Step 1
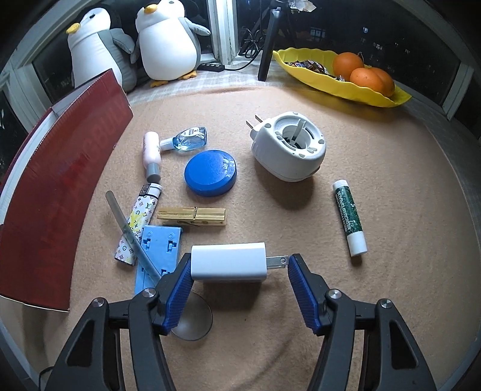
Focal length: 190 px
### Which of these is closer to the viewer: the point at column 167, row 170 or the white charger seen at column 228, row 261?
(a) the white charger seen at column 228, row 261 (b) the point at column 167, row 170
a

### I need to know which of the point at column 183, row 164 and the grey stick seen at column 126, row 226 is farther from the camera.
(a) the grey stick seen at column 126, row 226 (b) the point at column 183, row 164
b

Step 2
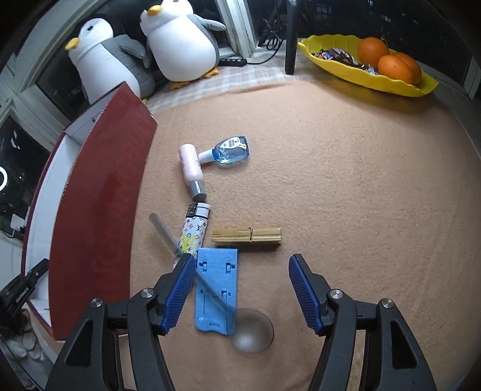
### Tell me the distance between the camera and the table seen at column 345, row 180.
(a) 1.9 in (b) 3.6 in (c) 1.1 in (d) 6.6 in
d

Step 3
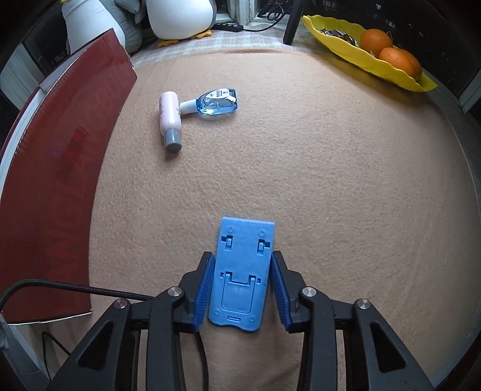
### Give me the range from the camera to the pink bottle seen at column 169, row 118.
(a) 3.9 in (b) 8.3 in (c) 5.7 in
c

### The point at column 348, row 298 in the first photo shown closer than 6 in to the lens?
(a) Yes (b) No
a

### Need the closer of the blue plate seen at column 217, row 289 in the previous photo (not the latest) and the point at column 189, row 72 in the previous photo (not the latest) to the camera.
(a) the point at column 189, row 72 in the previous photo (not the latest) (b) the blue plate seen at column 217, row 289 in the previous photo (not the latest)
b

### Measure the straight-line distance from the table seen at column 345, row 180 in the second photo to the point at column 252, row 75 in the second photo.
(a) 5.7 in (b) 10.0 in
b

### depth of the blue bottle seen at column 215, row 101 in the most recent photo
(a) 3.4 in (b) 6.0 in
b

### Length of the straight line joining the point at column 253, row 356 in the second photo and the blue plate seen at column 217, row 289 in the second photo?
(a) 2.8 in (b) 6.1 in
a

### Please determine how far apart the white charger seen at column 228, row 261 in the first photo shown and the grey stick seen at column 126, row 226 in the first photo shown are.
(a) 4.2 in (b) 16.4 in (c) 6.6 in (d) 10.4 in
a

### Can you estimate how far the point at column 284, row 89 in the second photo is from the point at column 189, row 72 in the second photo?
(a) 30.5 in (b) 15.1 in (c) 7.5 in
c

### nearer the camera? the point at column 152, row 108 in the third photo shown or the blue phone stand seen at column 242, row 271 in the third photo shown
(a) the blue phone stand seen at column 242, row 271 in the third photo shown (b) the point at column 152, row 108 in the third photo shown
a

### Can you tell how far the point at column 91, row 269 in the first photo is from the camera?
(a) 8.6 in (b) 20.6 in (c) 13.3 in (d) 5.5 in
d

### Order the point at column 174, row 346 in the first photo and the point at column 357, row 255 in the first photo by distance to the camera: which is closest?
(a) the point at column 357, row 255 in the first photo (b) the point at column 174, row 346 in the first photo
b

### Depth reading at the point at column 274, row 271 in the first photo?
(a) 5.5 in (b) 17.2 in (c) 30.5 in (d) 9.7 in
a

